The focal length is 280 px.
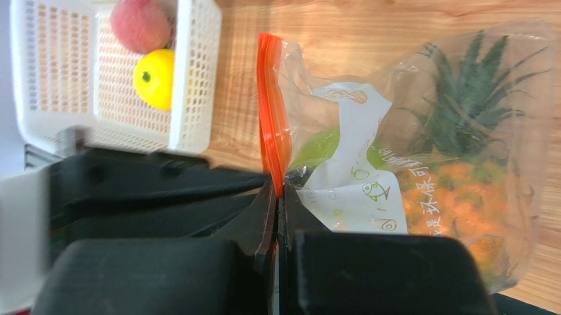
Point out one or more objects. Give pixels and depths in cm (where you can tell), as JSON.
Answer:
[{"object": "white label", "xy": [358, 177]}, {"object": "orange pineapple", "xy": [461, 193], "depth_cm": 24.6}, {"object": "green apple", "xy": [317, 148]}]

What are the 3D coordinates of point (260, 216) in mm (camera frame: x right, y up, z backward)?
(-6, -21, -98)

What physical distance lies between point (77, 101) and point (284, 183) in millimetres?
498

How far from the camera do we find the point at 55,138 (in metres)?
0.435

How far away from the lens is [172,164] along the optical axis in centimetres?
14.4

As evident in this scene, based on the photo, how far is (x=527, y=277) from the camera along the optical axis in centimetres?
25.3

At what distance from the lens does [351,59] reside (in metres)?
0.304

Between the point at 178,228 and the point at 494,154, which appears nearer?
the point at 178,228

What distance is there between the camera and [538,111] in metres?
0.233

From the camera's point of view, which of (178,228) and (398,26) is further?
(398,26)

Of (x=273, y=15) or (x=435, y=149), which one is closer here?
(x=435, y=149)

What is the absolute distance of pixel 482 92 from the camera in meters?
0.241

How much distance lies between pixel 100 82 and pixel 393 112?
19.10 inches

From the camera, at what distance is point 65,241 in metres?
0.118

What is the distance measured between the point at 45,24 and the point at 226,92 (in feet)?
1.034

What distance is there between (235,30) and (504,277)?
39.3 centimetres

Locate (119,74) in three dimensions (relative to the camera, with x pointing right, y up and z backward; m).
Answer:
(-0.264, 0.138, -0.471)

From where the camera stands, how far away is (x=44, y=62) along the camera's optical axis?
44.1 centimetres
